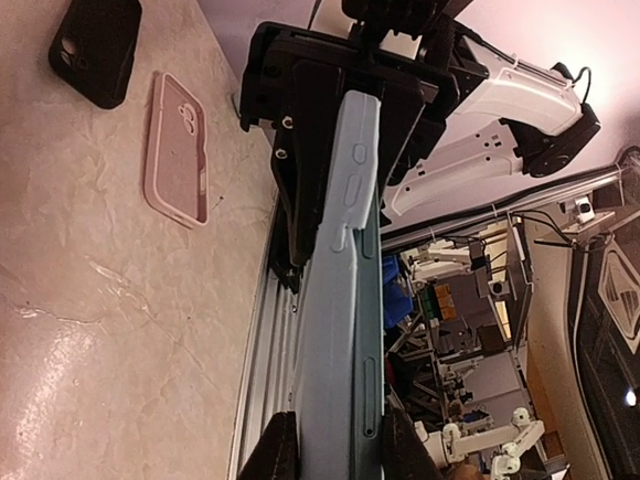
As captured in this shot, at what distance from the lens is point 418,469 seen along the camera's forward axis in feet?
0.214

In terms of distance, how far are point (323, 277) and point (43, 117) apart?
218mm

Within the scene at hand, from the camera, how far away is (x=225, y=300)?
36.1cm

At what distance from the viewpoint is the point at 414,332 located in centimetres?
390.5

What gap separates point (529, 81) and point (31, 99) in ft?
1.351

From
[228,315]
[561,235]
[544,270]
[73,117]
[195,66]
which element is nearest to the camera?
[73,117]

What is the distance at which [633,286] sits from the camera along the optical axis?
291.5 centimetres

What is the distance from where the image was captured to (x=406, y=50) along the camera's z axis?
16.7 centimetres

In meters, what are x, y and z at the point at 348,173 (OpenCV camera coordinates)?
(0.008, -0.019, 0.113)

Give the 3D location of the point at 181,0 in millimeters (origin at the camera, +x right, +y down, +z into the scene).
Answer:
(-186, -316, 428)

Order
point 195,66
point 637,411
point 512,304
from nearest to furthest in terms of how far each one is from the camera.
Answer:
point 195,66 → point 512,304 → point 637,411

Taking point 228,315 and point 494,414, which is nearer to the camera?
point 228,315

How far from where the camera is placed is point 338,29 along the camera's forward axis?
160 mm

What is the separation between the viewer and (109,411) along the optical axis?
0.619 ft

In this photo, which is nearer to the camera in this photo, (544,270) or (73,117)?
(73,117)

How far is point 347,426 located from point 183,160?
0.322 m

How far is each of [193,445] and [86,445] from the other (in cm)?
9.7

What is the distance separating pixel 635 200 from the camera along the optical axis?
0.672 meters

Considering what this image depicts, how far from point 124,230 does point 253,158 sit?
1.009ft

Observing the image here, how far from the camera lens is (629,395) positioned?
3053 millimetres

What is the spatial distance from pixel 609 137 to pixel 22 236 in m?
0.954

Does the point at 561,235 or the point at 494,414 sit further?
the point at 494,414

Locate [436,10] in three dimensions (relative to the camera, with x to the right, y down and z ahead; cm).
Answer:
(4.1, -8.1, 11.7)
